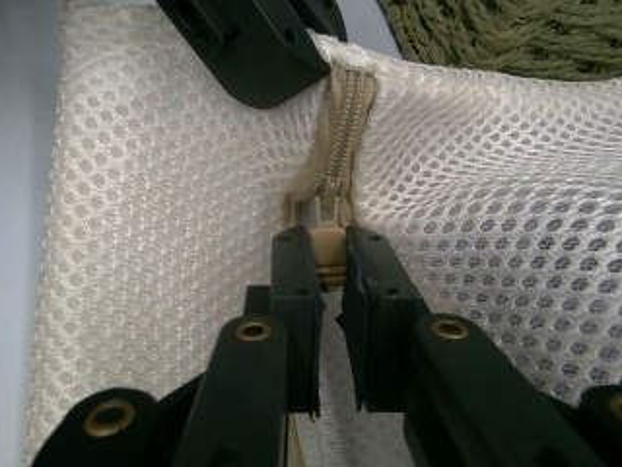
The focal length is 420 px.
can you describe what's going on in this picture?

a black gripper is holding a small tan pull tab on some white mesh fabric. another dark gripper-like part is near the top edge of the fabric. there's also some olive green woven or knitted material in the corner.

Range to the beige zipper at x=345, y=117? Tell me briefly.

The range from the camera to the beige zipper at x=345, y=117 is 3.7 inches.

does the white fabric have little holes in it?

yes, it's a mesh

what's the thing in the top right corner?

olive green knitted or woven material

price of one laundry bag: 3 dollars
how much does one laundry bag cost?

one laundry bag costs 3 dollars.

